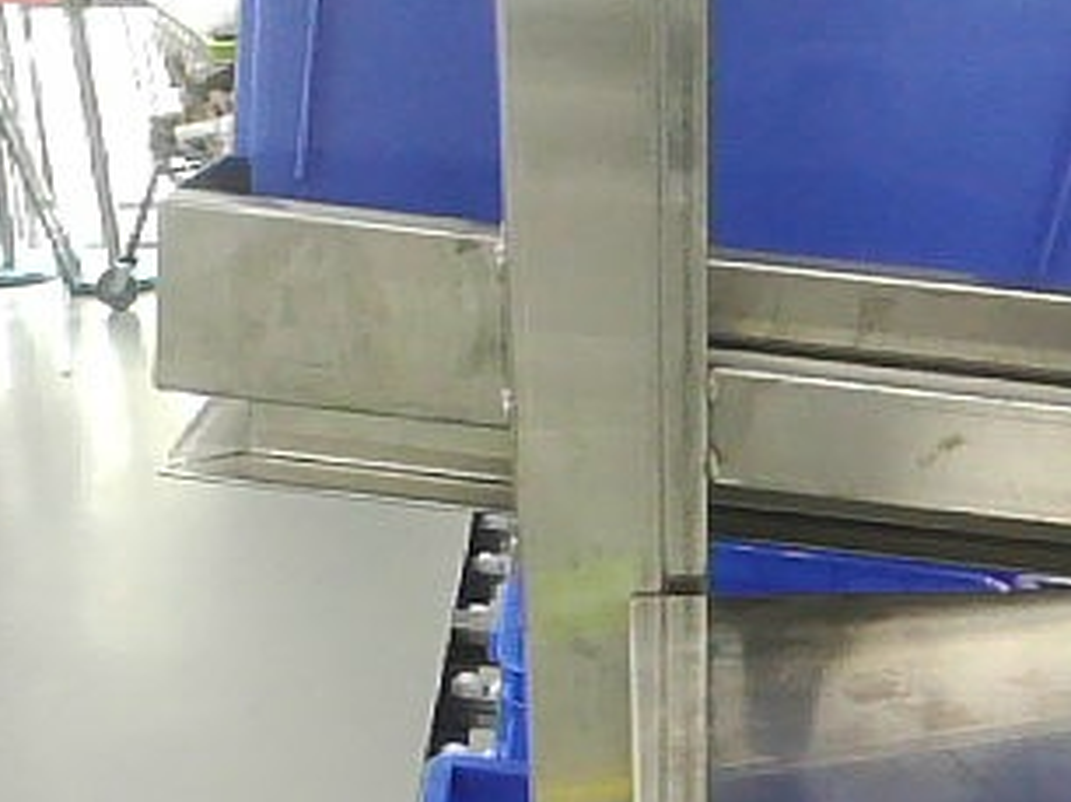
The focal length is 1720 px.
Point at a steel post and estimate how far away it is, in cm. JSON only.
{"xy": [600, 313], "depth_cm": 54.4}
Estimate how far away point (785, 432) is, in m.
0.566
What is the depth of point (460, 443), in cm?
59.5
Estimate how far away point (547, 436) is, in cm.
55.9
